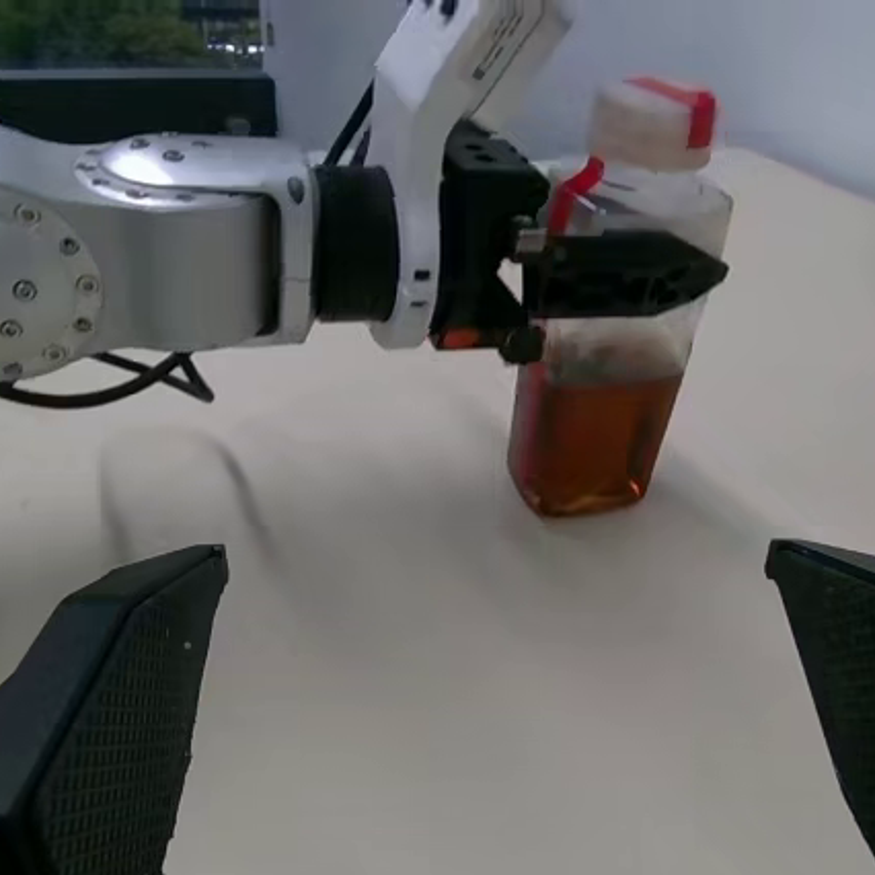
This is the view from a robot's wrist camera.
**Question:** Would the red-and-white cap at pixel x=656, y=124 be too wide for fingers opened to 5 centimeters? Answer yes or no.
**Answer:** no

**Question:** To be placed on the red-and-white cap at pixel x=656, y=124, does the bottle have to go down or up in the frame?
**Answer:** up

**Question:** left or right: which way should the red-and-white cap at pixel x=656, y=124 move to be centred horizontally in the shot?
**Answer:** left

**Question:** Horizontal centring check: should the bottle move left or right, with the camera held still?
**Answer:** left

